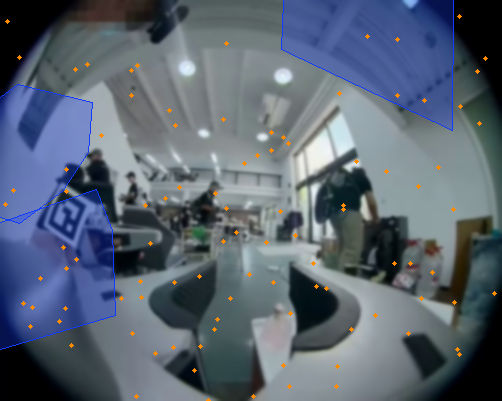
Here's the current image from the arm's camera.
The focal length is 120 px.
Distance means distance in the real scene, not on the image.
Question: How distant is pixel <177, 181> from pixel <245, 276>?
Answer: Approximately 6.3 m

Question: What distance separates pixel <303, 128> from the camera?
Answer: Approximately 4.5 m

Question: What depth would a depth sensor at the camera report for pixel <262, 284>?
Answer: Approximately 1.4 m

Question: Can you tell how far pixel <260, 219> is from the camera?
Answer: Approximately 7.7 m

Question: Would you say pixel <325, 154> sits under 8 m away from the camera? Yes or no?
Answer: Yes

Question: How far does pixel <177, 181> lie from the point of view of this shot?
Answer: Approximately 5.9 m

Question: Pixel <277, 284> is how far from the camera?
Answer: Approximately 1.4 m

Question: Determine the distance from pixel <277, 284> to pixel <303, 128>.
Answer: Approximately 5.7 m

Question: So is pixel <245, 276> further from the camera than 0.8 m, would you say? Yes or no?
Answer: Yes

